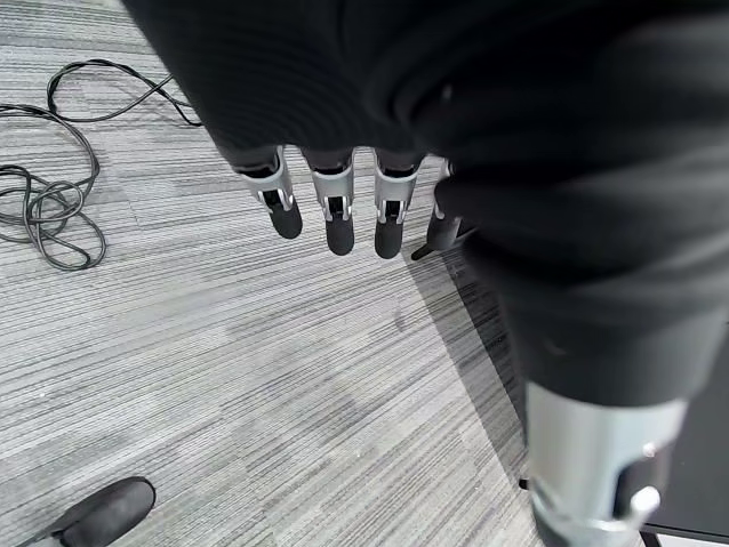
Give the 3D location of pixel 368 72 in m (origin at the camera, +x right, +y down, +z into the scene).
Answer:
(0.001, -0.034, 0.062)

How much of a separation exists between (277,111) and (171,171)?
69.1cm

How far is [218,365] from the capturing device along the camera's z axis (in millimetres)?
604

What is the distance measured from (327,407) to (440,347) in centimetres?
34.0

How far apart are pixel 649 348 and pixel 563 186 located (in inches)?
1.07

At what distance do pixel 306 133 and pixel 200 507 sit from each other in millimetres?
646

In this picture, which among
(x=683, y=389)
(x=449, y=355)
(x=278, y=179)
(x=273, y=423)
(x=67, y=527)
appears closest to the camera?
(x=683, y=389)

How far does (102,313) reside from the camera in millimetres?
553

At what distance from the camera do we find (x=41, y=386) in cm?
49.5

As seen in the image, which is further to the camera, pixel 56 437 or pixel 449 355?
pixel 449 355

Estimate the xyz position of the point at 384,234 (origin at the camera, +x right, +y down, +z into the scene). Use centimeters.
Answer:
(1.1, -2.0, 19.0)

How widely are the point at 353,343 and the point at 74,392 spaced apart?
1.497ft

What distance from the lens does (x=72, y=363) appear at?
0.518 m

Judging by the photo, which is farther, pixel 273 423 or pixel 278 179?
pixel 273 423

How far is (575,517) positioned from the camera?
2.62 inches

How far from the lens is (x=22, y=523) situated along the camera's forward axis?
0.443 meters

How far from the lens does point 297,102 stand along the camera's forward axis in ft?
0.243

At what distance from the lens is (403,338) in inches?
32.44

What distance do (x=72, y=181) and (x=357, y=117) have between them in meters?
0.697

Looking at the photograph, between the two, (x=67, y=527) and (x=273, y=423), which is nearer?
(x=67, y=527)

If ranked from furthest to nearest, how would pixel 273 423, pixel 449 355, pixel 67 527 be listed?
pixel 449 355, pixel 273 423, pixel 67 527

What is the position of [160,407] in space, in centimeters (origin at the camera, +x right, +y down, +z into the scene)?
(-31.4, 20.7, 55.0)

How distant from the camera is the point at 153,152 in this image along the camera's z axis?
0.660 metres
